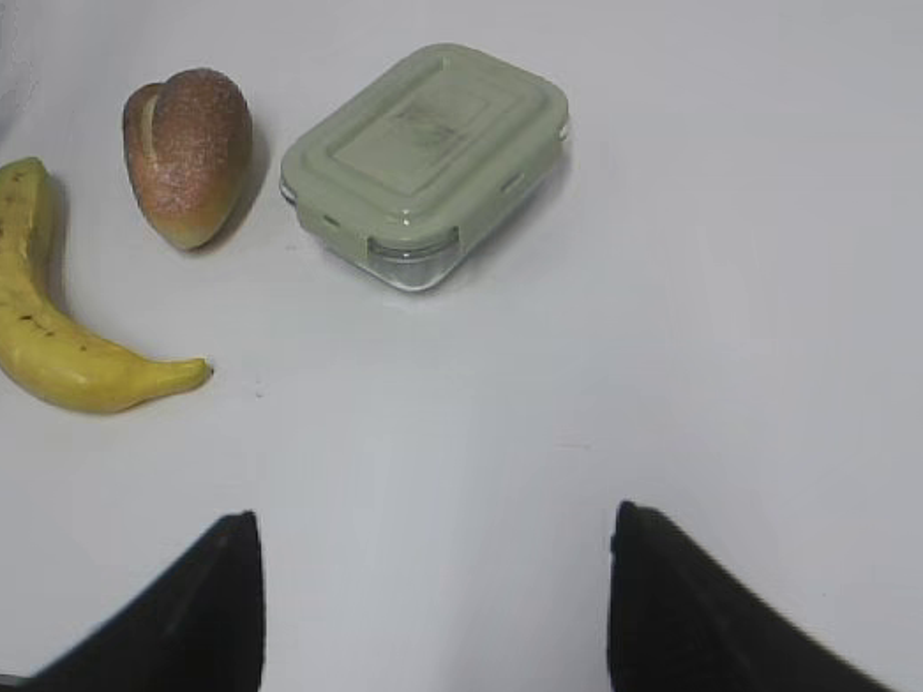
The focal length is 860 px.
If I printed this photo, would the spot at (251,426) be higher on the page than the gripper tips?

yes

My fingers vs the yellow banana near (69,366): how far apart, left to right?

left by 0.160 metres

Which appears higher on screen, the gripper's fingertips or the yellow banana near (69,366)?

the yellow banana near (69,366)

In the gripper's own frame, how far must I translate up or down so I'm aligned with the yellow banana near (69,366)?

down by 0.079 metres

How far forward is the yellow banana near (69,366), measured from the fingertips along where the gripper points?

0.267 metres

